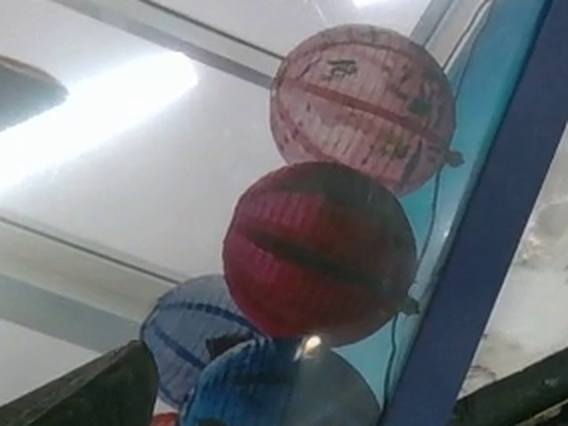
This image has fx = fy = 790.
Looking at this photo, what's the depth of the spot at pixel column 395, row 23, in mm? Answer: 262 mm
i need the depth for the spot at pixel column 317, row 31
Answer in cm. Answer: 26.2 cm
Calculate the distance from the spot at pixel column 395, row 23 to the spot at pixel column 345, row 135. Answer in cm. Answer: 4.1 cm
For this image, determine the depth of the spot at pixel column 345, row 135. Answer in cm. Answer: 26.3 cm
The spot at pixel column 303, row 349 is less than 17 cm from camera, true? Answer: no
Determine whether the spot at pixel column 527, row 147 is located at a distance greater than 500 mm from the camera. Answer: no
